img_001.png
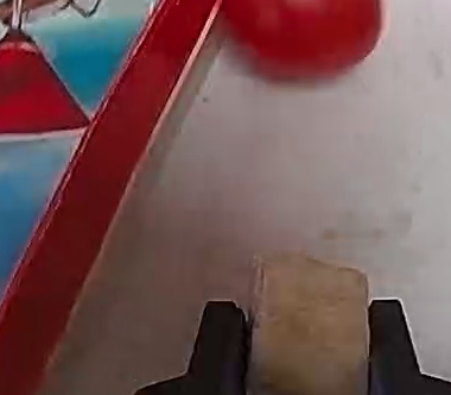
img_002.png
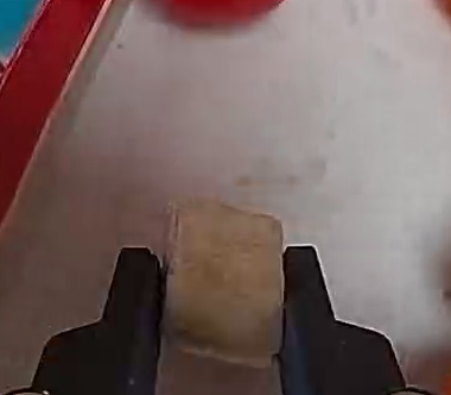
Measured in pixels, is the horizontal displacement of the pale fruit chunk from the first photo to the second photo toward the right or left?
Left

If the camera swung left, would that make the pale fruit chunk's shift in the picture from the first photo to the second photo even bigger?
No

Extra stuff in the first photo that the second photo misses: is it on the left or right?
Left

